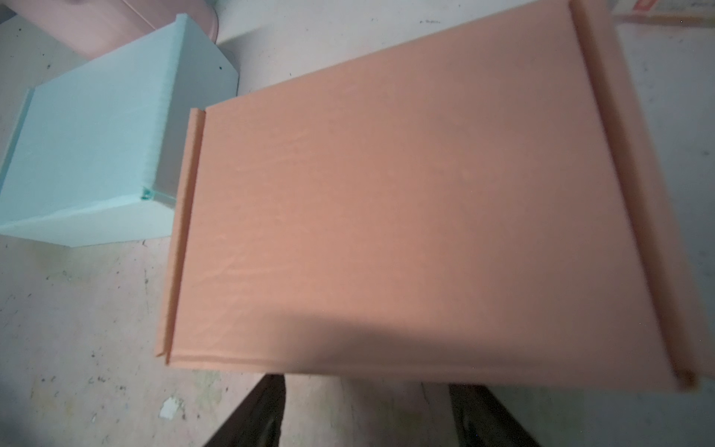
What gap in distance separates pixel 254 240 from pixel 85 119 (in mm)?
153

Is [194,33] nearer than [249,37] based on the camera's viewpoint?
Yes

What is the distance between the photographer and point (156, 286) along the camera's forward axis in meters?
0.160

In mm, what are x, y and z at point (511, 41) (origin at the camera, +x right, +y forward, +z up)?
(49, 84, 60)

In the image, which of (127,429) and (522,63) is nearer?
(522,63)

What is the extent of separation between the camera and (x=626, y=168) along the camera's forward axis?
0.213 feet

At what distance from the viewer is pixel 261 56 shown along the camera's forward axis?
177 millimetres

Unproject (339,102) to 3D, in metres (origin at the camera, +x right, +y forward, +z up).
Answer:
(-0.009, 0.099, 0.048)

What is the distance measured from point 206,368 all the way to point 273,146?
80 millimetres

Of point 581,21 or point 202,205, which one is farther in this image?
point 202,205

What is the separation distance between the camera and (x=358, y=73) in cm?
10.0

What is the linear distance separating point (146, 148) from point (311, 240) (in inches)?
4.21

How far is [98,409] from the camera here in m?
0.153

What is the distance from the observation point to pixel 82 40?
158 millimetres

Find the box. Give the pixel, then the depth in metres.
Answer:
(386, 201), 0.083 metres

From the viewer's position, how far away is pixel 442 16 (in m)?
0.139

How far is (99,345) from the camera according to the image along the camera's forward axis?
0.165 m

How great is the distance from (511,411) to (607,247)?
0.065 metres
